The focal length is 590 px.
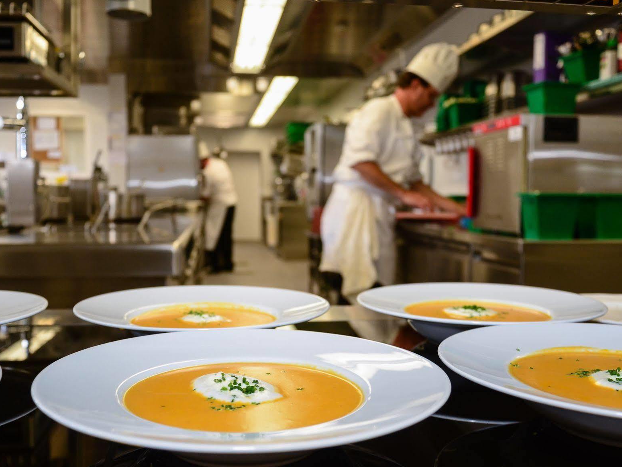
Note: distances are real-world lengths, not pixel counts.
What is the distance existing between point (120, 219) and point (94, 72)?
16.9 ft

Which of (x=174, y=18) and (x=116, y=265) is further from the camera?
(x=174, y=18)

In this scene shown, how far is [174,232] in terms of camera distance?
119 inches

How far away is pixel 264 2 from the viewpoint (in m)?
3.42

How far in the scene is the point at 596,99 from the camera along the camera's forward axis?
3267 mm

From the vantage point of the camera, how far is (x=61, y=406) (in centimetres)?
44

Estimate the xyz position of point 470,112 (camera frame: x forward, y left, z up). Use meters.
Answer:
(4.07, -1.08, 0.82)

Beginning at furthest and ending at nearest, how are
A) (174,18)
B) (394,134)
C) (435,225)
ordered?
(174,18) → (435,225) → (394,134)

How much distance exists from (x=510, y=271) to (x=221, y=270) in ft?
21.2

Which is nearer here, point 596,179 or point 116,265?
point 116,265

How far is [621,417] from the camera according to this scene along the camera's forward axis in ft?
1.50

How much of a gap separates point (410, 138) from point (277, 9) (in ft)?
3.55

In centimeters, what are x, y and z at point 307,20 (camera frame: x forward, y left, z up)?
(437, 3, 158)

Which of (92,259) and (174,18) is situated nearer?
(92,259)

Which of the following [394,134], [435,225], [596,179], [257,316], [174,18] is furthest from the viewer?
[174,18]

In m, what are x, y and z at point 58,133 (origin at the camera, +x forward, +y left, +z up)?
(9.33, 4.07, 1.61)

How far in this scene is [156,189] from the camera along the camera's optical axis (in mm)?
7124

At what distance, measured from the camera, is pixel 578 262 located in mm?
2559

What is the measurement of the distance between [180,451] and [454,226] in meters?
3.47

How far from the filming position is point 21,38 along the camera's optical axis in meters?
2.48

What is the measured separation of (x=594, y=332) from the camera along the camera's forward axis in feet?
2.73

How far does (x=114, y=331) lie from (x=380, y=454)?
1.98 feet

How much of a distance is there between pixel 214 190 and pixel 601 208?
267 inches
